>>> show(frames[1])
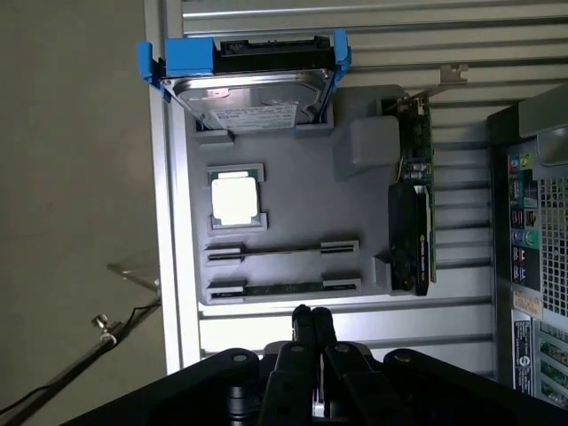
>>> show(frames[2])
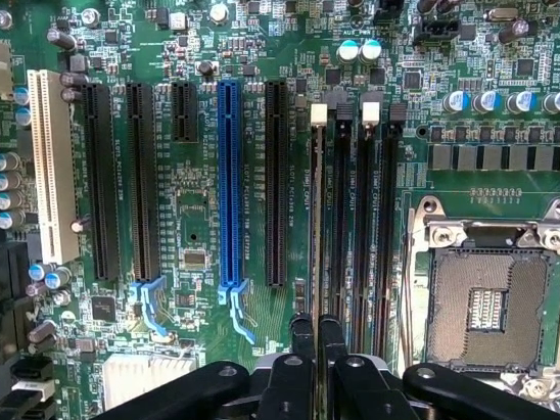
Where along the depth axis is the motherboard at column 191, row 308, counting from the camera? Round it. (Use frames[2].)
roughly 8 inches
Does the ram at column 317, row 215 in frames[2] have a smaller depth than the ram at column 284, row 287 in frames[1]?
yes
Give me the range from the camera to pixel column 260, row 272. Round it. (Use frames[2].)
roughly 7 inches
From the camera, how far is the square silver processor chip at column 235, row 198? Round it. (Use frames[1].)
roughly 13 inches
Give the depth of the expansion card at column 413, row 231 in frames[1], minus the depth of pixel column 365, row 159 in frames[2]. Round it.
4 inches
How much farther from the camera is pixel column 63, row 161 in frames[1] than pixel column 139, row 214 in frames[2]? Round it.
41 inches
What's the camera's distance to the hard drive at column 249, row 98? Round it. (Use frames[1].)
roughly 9 inches
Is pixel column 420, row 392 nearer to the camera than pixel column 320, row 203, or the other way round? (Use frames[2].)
pixel column 420, row 392
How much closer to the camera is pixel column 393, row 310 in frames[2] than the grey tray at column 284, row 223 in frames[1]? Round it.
6 inches
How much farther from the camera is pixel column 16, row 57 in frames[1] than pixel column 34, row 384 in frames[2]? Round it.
40 inches
